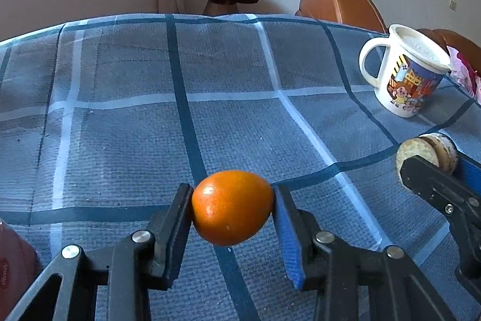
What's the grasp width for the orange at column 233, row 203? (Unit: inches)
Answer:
1.4
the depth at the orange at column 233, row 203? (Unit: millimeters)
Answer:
97
